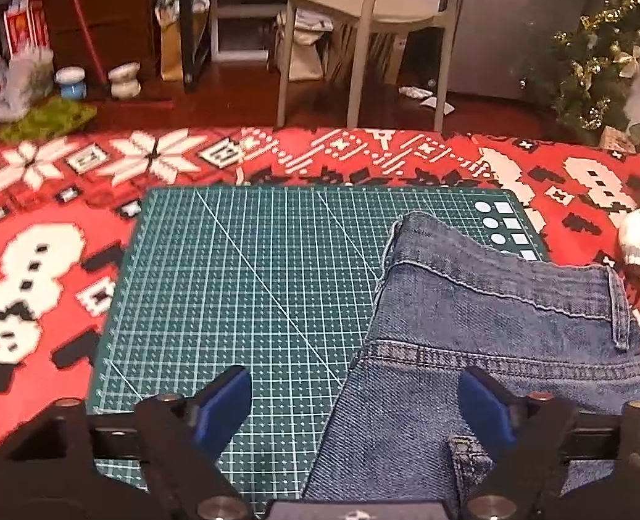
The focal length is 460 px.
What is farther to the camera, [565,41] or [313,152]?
[565,41]

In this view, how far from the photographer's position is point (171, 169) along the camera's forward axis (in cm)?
37.3

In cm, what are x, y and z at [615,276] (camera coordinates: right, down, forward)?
(18.8, 1.0, 25.0)

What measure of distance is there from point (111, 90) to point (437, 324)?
69.32 inches

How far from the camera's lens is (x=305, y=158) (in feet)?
1.291

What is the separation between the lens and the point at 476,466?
17.8cm

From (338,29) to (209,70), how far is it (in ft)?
1.854

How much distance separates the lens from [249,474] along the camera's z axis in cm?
19.8

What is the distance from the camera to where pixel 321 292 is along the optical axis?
282 mm

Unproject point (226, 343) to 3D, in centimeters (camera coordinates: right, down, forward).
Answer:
(-5.3, 4.7, 25.0)

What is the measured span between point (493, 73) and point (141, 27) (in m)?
1.380

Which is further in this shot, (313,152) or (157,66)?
(157,66)

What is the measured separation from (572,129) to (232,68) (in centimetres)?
136.2

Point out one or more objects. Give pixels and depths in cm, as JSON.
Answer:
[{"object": "red patterned blanket", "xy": [1, 258], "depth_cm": 28.6}, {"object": "green cutting mat", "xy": [248, 282], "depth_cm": 28.3}]

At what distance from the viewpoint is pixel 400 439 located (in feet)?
0.619

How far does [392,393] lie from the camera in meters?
0.202

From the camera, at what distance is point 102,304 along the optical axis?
0.870ft
